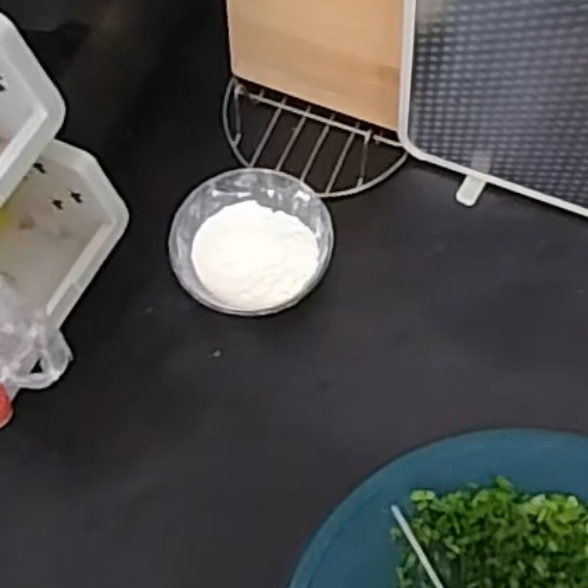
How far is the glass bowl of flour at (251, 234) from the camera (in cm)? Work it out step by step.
Opposite edges: (167, 242), (334, 242)
True size ≈ 13.3 cm
Size in the image = 334 - 167 = 167 px
Focal length ≈ 840 px
Depth = focal length · true size / size in the image = 840 · 13.3 / 167 = 66.9 cm
